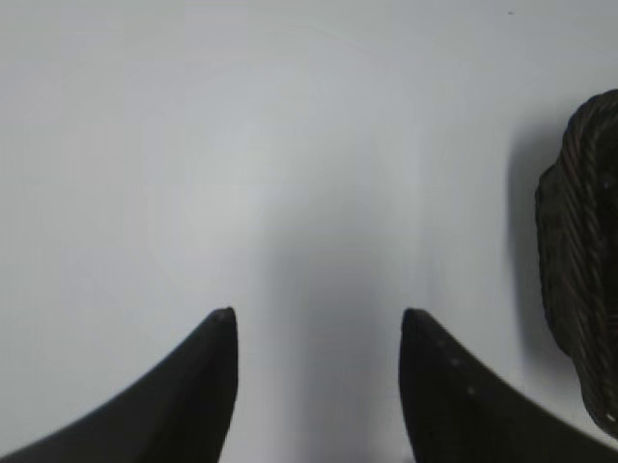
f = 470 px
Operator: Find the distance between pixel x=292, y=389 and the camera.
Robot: 34 cm.
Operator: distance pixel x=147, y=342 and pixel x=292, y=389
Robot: 11 cm.
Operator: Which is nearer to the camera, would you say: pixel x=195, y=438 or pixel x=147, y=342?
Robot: Pixel x=195, y=438.
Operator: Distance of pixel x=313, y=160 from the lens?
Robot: 34 cm.
